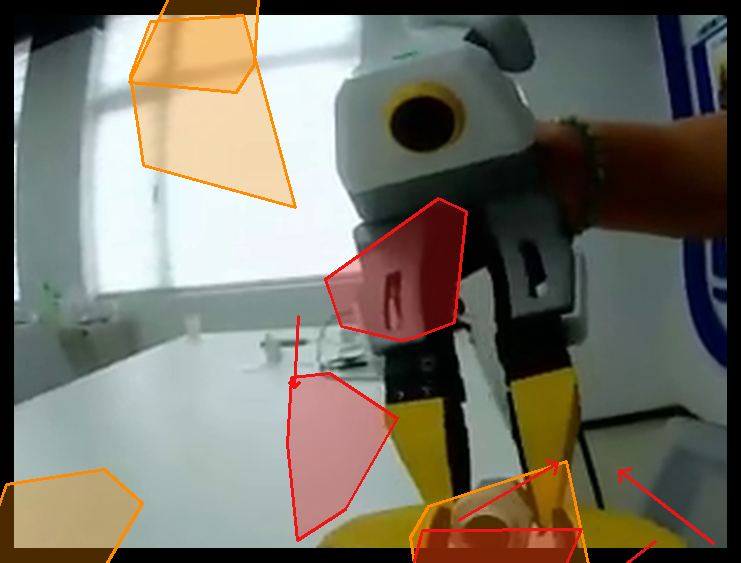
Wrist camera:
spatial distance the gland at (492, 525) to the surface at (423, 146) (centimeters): 13
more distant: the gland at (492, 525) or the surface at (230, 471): surface at (230, 471)
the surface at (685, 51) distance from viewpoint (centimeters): 190
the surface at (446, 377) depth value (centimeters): 16
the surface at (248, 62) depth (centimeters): 267
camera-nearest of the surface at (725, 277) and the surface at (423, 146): surface at (423, 146)
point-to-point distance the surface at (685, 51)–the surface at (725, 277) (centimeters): 116
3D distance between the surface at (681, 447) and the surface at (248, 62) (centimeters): 292
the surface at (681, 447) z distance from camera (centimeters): 28
